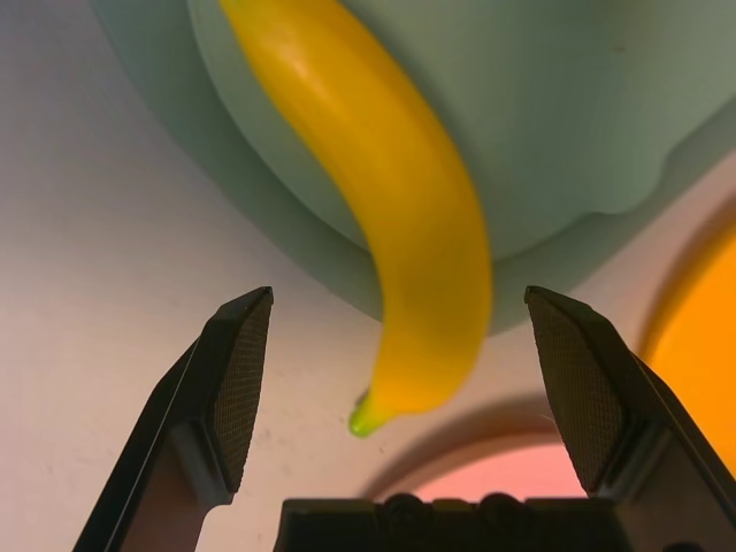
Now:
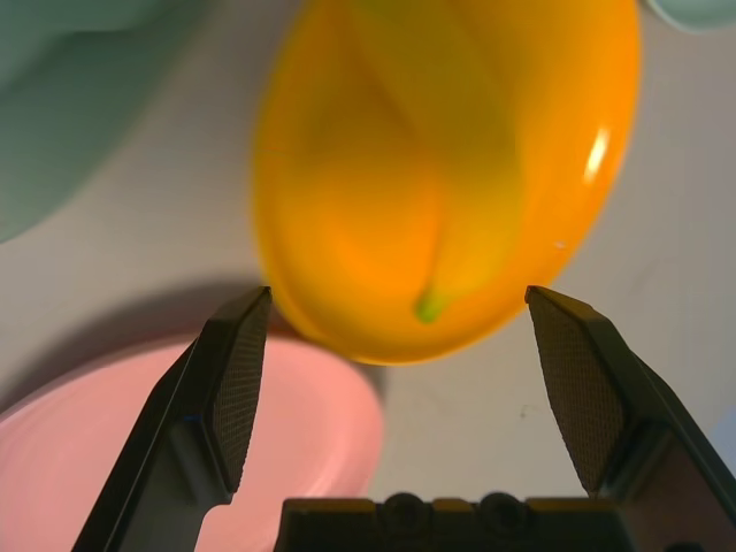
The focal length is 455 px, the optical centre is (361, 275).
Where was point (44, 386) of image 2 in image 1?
[437, 462]
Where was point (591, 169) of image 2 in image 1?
out of view
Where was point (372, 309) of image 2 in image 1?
hidden
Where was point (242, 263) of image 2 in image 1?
hidden
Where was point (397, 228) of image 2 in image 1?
[731, 395]
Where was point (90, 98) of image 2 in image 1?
[579, 256]
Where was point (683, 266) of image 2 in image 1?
out of view
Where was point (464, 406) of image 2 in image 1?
out of view
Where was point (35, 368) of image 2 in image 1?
[430, 444]
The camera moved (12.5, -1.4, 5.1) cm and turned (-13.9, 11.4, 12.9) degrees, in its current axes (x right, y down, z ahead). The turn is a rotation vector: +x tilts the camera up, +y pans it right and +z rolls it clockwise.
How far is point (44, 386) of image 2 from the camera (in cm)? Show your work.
Match in image 1: (437, 462)
Lens distortion: small
With the camera's turn undone = (437, 462) rotated by (13.9, -11.4, -12.9) degrees = (369, 331)
Shift in x = 369 - 44 = 325 px
Pixels from centre = 369 - 361 = 8 px
Depth = (focal length × move right - pixels from centre × move ahead) / shift = (455 × 12.5 - 8 × 5.1) / 325 = (5687.5 - 40.8) / 325 = 5646.7 / 325 = 17.4 cm
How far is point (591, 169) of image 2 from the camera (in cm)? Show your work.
Match in image 1: out of view, so can't triangulate
Depth ≈ 24.9 cm
